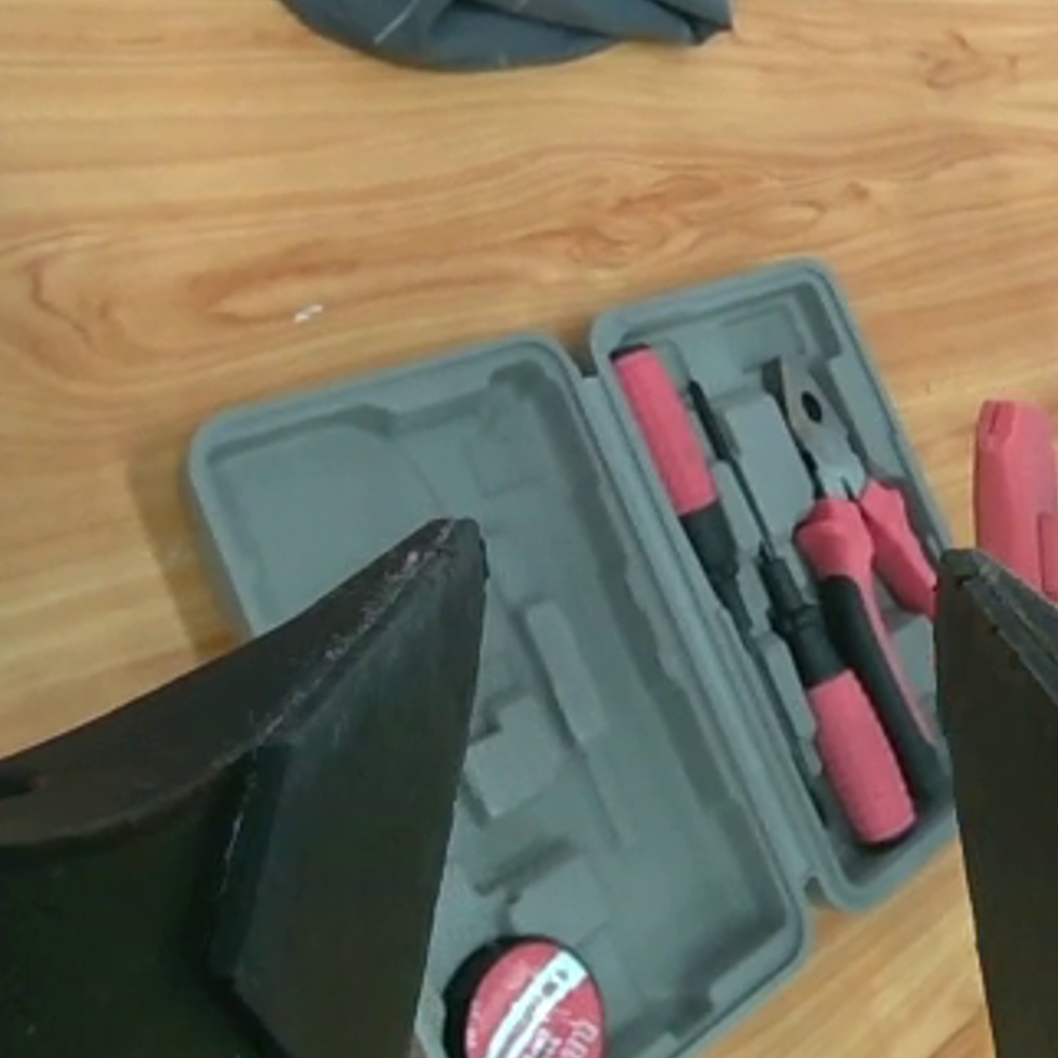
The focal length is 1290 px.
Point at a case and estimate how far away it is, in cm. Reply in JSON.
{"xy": [642, 806], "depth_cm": 37.1}
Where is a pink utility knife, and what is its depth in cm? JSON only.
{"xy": [1013, 435], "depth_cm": 25.7}
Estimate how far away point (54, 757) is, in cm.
8.1
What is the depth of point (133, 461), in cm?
32.3
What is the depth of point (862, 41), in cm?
58.3
